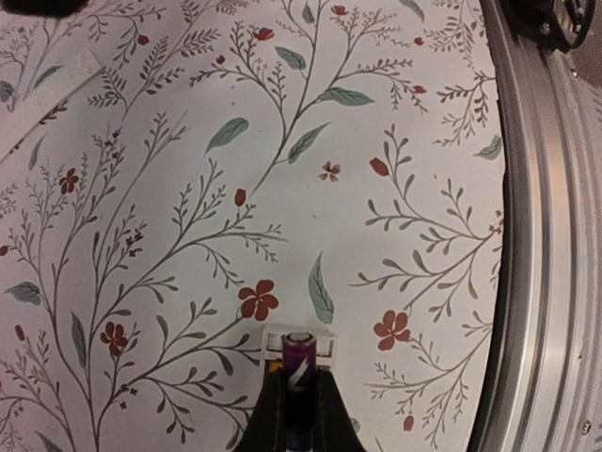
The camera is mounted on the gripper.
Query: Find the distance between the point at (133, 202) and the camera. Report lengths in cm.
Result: approx. 14.5 cm
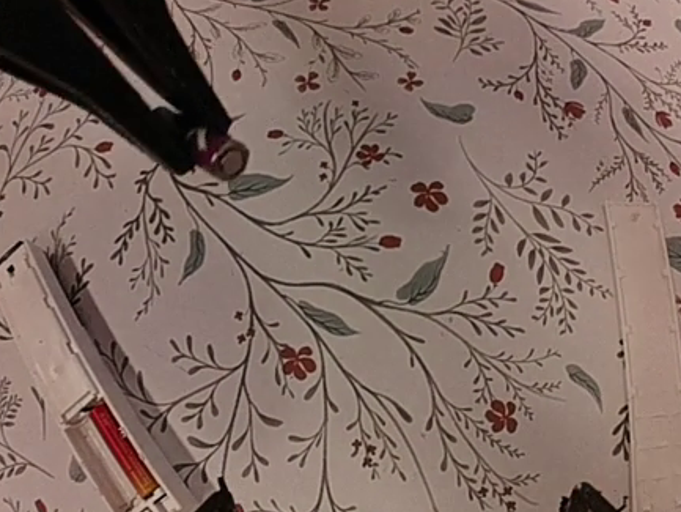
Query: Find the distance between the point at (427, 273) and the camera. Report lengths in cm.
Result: approx. 23.2 cm
